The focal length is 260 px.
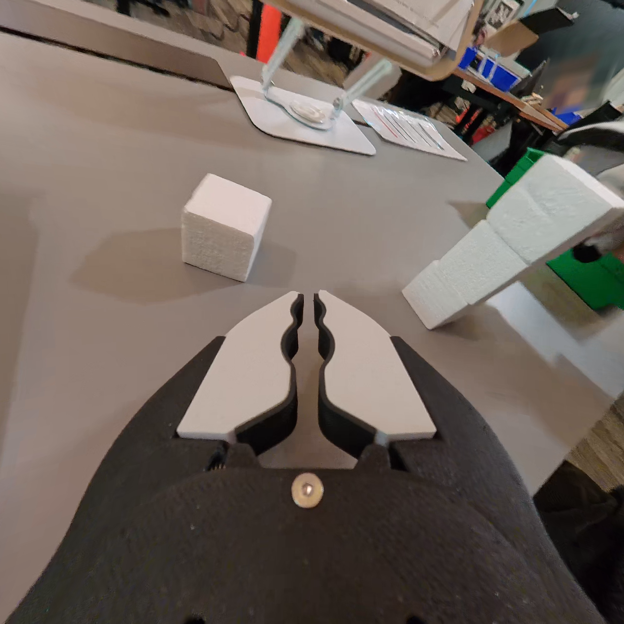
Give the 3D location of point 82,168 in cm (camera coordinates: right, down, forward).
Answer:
(-18.9, -11.8, 21.5)

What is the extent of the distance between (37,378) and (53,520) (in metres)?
0.066

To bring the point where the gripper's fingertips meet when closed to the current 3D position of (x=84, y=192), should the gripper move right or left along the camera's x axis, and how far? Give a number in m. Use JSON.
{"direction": "left", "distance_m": 0.175}

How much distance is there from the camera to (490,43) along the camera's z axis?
1.955 m

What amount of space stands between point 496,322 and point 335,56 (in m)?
4.993

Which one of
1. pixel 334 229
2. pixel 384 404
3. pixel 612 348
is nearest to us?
pixel 384 404

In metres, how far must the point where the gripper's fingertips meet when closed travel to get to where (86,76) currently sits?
0.376

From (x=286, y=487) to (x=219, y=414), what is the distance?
2.7cm

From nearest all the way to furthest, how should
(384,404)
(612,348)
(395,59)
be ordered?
(384,404)
(395,59)
(612,348)

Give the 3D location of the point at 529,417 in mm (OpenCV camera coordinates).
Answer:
(202, 98, 242)

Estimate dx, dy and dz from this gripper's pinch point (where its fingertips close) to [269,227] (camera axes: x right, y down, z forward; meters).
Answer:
(-0.041, -0.074, 0.114)

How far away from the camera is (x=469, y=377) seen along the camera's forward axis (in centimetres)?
24.3

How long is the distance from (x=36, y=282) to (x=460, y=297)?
0.300 meters

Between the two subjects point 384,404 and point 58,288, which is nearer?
point 384,404

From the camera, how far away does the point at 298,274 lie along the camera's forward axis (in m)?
0.238

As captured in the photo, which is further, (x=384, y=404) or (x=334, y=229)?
(x=334, y=229)

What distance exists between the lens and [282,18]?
340.5 centimetres

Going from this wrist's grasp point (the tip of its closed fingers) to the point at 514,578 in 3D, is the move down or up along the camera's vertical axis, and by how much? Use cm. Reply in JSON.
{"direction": "down", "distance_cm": 5.0}

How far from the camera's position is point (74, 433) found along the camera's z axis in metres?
0.127

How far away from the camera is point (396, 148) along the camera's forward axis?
0.523 meters

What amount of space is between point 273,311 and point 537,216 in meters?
0.184

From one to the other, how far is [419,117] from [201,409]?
36.72 inches

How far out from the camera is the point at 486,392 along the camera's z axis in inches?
9.45

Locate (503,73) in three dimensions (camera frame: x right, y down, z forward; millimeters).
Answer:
(1595, -1982, 2176)

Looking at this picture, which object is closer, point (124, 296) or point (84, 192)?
point (124, 296)

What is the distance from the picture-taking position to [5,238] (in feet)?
0.536

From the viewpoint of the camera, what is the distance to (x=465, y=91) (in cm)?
205.0
